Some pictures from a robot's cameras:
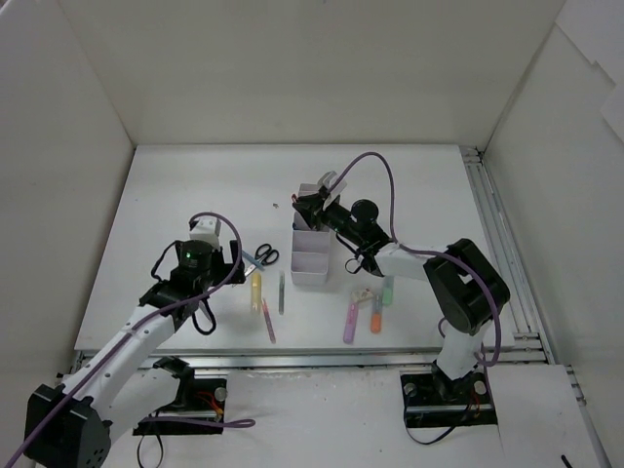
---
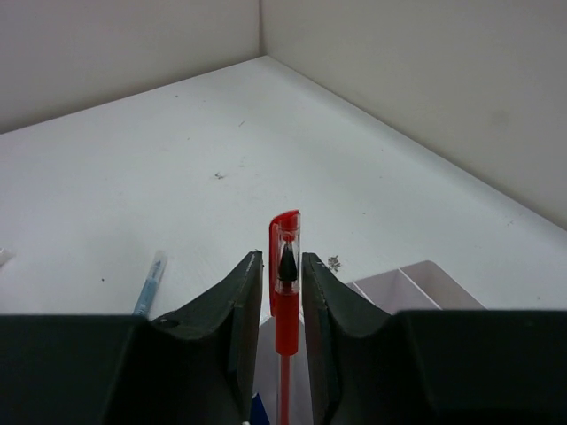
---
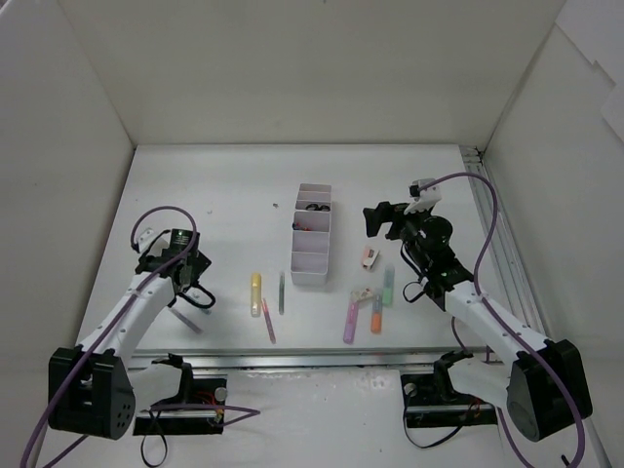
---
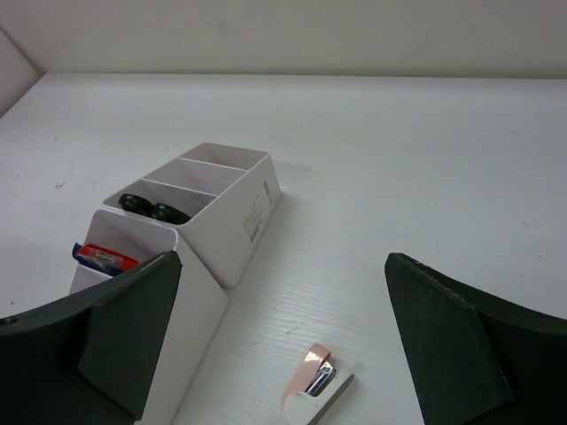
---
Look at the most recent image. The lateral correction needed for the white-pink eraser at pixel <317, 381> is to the right.
